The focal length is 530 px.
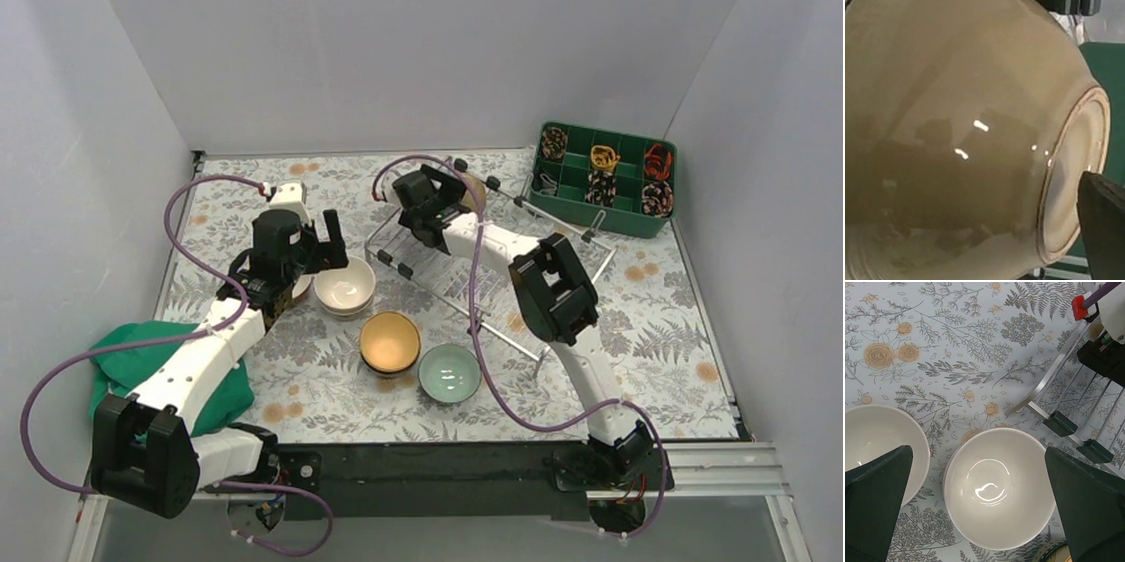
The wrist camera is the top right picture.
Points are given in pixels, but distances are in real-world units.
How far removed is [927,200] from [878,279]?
0.099ft

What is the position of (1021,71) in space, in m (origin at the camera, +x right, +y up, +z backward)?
(0.009, 0.017, -0.131)

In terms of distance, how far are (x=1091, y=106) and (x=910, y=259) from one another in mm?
63

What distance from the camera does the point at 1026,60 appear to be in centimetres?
13.3

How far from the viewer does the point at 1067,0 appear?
191 millimetres

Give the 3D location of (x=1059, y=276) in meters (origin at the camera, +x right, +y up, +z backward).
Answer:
(0.038, -0.070, -0.280)

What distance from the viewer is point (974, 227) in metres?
0.125

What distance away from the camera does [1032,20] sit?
0.143 m

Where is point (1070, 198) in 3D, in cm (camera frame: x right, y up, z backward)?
(2.3, -1.6, -14.8)

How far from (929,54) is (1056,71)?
34 millimetres

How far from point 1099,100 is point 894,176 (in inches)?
2.51

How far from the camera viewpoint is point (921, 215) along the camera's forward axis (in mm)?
123

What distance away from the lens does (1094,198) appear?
0.439 ft

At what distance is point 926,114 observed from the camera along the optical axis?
4.77 inches

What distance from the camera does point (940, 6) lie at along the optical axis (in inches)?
5.19

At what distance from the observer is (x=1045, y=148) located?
12.7 cm
